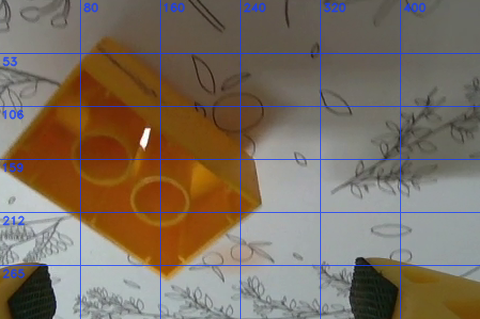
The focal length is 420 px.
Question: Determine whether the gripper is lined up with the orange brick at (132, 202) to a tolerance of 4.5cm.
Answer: yes

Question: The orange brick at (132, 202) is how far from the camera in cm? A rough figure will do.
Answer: 9cm

